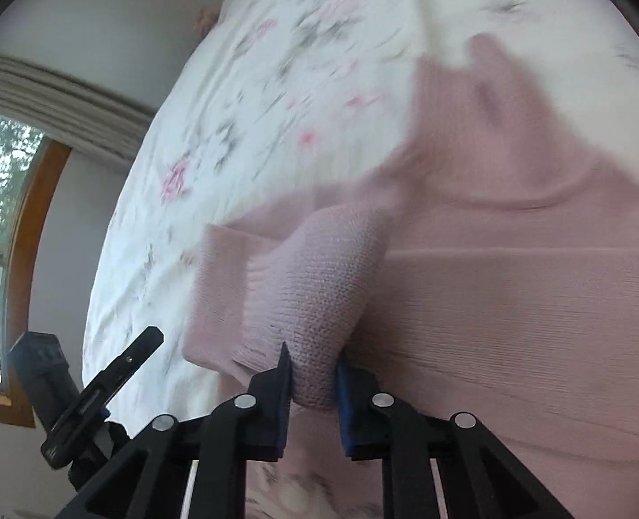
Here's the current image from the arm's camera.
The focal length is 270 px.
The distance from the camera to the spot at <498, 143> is 158 millimeters.
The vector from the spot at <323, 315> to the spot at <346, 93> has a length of 252 millimeters.
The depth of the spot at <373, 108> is 231 millimeters.
